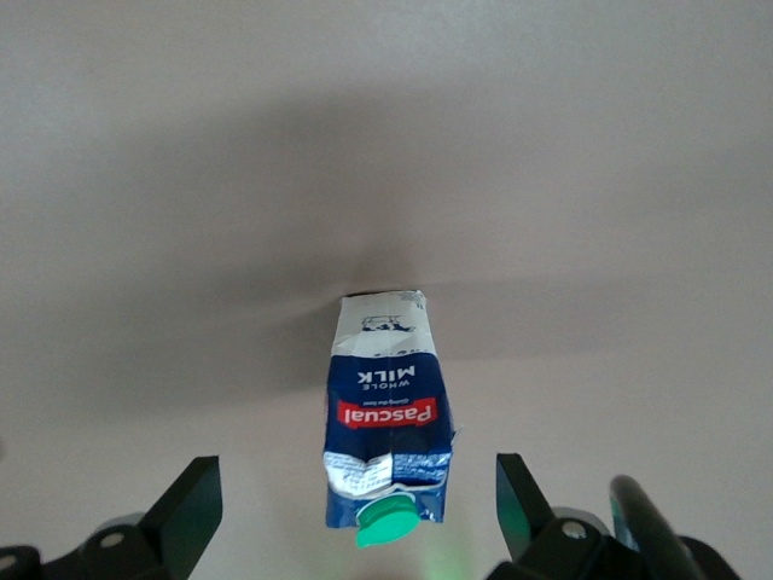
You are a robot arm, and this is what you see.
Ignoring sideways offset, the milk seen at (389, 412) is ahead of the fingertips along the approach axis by 9.4 centimeters.
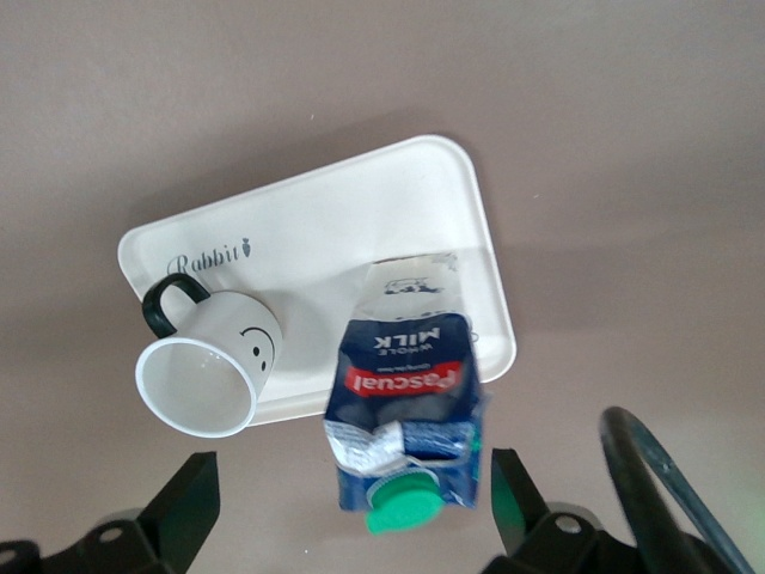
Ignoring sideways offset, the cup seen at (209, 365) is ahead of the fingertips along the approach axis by 23.7 centimeters.
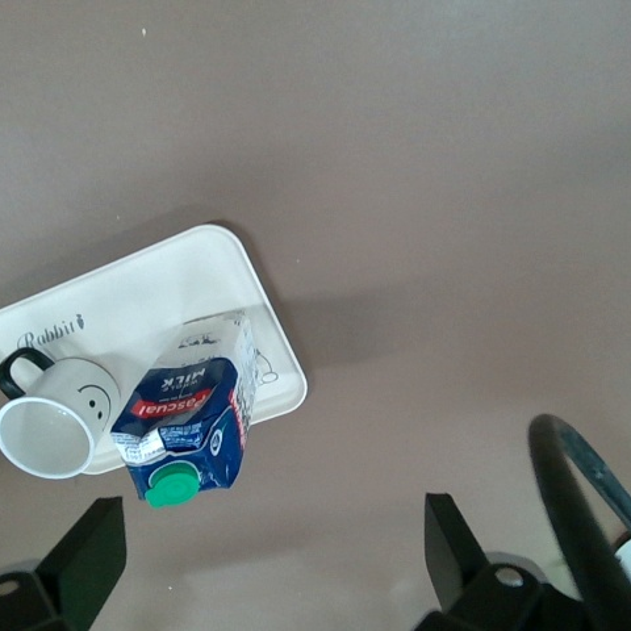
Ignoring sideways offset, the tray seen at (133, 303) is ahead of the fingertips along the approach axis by 35.2 centimeters.
